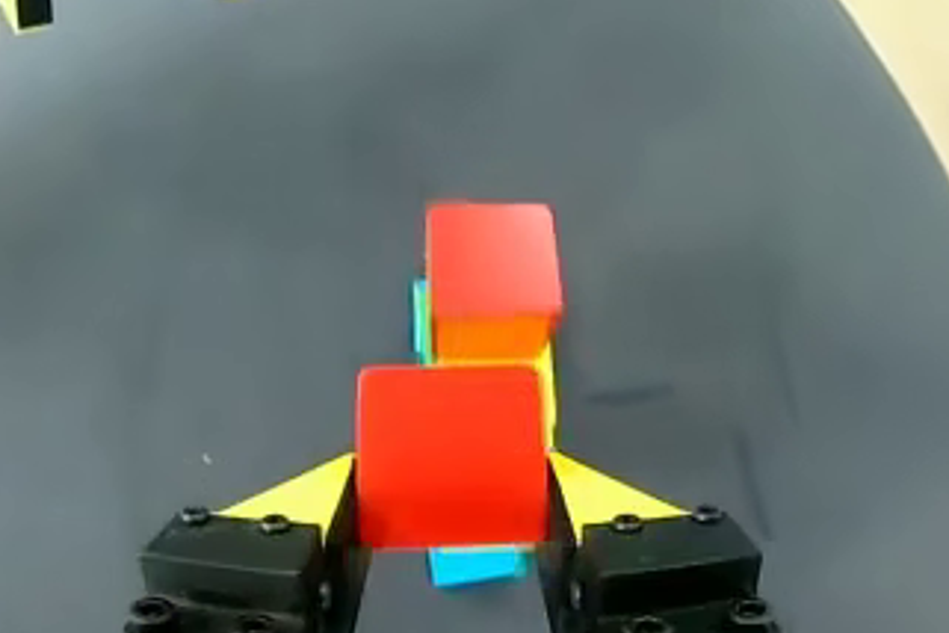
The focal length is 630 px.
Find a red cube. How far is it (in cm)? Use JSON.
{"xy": [450, 448], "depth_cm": 9.3}
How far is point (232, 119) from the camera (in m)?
0.318
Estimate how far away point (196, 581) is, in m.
0.061
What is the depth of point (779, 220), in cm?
29.5
